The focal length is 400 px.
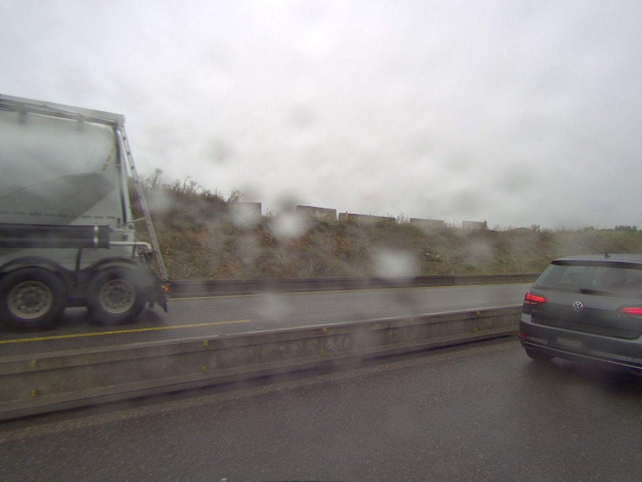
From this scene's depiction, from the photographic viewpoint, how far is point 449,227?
30.1 m

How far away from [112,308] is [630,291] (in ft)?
24.4

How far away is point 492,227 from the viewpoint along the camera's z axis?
121 feet

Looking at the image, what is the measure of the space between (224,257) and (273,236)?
11.0 ft

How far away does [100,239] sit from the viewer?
7.09 m

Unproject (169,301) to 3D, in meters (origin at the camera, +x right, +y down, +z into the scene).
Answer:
(-2.98, 1.14, 7.68)

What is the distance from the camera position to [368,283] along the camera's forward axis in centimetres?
1482

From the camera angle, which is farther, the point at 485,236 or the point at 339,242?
the point at 485,236

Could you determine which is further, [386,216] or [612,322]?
[386,216]

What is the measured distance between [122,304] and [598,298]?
23.5ft

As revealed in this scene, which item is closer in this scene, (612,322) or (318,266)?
(612,322)

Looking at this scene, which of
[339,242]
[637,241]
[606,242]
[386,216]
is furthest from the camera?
[637,241]

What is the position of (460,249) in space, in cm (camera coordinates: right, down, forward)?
(962, 54, 2785)

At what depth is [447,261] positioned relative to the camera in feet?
84.5

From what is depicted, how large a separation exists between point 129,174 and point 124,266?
5.51 feet

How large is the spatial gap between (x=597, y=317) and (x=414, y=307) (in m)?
5.74

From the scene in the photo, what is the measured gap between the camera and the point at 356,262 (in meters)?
21.5

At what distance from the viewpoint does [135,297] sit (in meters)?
7.36

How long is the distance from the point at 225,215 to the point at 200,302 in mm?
12229

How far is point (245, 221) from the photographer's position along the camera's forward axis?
65.9 feet

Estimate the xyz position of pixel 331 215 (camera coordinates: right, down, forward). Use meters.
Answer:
(0.71, -1.79, 28.56)

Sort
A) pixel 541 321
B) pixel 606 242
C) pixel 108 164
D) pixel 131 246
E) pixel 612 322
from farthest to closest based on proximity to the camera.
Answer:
pixel 606 242 > pixel 131 246 > pixel 108 164 > pixel 541 321 > pixel 612 322

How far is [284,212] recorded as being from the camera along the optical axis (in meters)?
24.2
